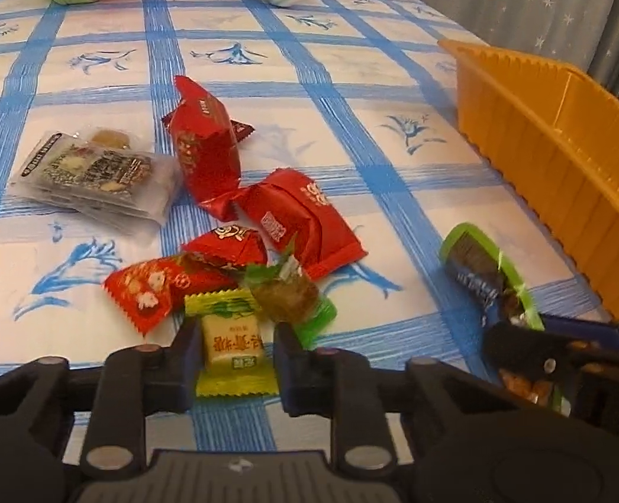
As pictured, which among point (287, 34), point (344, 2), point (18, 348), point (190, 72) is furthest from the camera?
point (344, 2)

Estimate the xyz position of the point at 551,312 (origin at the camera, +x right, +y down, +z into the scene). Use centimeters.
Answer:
(14.0, 3.6, 22.5)

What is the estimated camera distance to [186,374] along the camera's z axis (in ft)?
0.319

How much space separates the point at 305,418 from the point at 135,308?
7.8 centimetres

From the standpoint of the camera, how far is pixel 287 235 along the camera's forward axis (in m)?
0.204

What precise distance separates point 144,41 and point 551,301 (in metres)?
0.379

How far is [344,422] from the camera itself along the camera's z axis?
0.245 feet

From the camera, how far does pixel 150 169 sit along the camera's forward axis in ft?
0.670

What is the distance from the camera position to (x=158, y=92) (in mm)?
289

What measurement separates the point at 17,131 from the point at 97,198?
0.363 feet

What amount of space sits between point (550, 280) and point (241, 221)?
18.8 cm

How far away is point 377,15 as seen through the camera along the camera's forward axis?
1.737ft

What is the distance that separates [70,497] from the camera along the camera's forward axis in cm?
4.8

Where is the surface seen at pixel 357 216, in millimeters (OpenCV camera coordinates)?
(27, -19, 244)

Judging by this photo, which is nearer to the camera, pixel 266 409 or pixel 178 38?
pixel 266 409

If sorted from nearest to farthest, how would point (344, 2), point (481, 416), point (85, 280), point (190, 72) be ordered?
point (481, 416), point (85, 280), point (190, 72), point (344, 2)

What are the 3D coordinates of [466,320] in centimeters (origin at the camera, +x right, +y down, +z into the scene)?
(7.8, 3.4, 20.9)

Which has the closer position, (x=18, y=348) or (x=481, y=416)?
(x=481, y=416)

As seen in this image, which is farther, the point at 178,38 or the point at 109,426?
the point at 178,38

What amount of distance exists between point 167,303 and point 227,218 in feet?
0.229

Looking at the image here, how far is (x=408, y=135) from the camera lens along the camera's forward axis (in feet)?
1.044

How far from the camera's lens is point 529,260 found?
9.90 inches

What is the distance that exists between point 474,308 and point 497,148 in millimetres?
143
